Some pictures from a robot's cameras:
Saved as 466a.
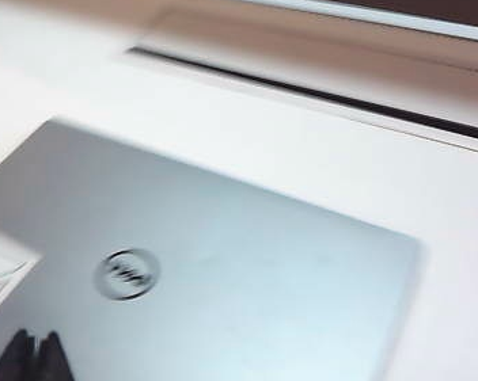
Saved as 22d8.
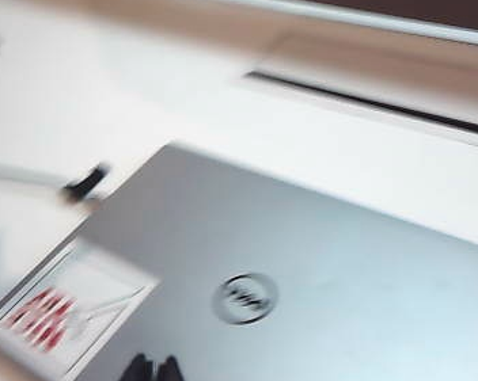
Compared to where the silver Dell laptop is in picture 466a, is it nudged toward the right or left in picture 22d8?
right
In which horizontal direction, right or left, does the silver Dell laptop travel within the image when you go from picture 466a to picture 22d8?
right
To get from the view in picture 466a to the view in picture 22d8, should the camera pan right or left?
left
